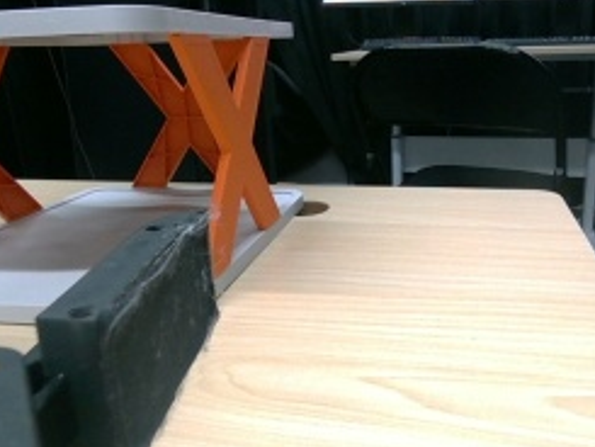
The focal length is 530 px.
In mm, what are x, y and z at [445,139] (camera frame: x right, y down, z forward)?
(575, -325, 1978)

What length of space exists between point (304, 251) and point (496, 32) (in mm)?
1906

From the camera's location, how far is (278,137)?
2218mm

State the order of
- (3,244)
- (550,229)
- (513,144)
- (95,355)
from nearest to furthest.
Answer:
(95,355)
(550,229)
(3,244)
(513,144)

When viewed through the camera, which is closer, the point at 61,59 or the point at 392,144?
the point at 61,59

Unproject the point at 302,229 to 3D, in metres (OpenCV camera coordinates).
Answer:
(0.006, 0.005, 0.458)

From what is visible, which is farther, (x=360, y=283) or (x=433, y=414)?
(x=360, y=283)

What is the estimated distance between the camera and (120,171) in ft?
5.791

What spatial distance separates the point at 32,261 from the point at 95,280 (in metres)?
0.368

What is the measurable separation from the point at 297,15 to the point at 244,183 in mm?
1864

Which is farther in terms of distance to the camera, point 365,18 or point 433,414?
point 365,18

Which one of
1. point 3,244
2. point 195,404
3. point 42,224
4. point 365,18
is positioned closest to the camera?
point 195,404

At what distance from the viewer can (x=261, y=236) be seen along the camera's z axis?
0.419 meters

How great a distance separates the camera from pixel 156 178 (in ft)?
1.892

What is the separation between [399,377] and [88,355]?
206 mm

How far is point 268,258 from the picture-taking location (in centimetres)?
40.3

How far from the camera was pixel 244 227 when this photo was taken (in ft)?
1.454

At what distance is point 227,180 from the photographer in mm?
354

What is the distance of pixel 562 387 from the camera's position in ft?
0.752

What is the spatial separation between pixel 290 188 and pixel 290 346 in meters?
0.313

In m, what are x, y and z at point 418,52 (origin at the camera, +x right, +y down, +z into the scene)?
(0.235, -0.331, 0.986)

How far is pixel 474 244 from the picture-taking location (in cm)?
39.6

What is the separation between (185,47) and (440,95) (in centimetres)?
84.7
